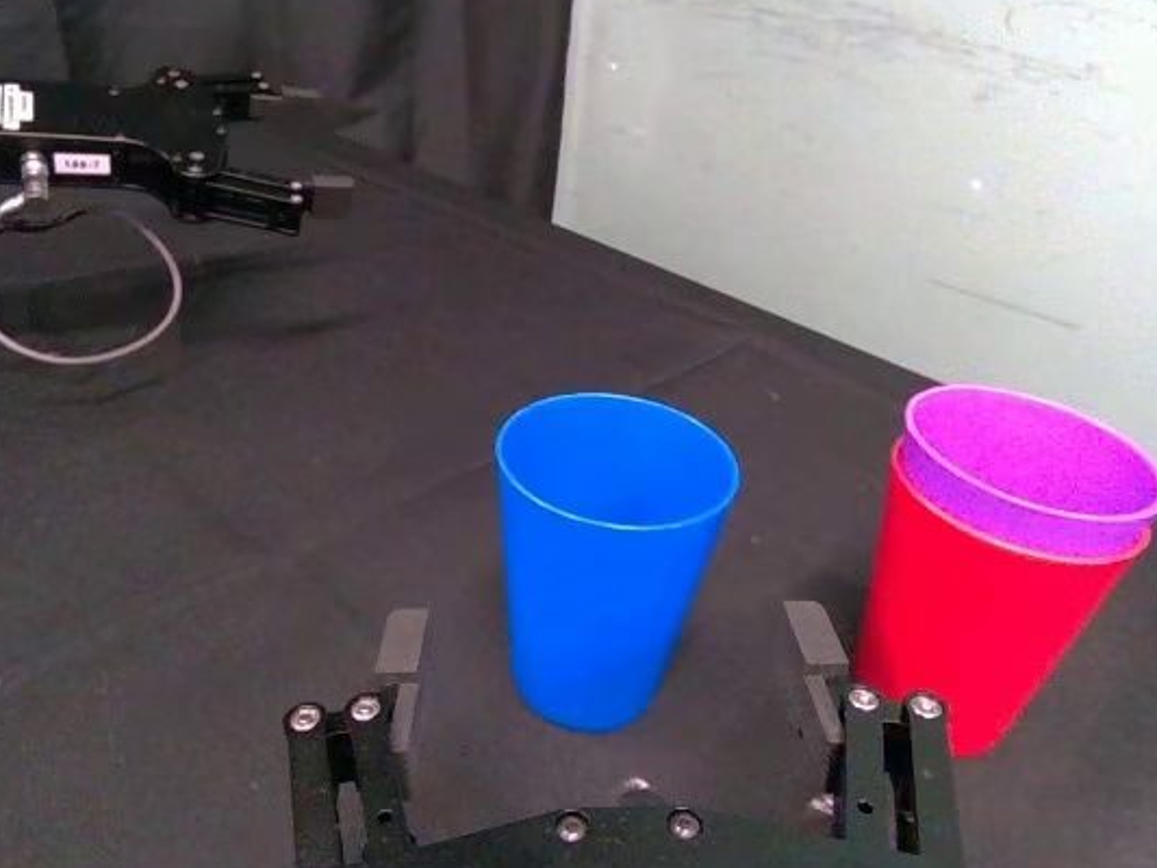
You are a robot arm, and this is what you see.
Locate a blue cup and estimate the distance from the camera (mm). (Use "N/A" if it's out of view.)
(613, 556), 206 mm
